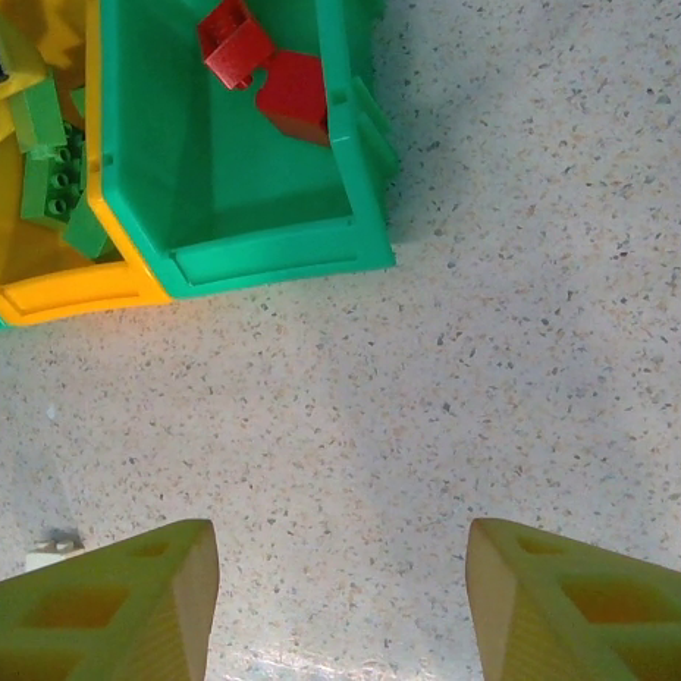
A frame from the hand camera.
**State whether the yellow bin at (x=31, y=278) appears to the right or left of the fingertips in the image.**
Left

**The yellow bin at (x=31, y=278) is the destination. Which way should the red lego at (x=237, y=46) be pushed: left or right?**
Left

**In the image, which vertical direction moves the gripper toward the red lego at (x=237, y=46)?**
Up

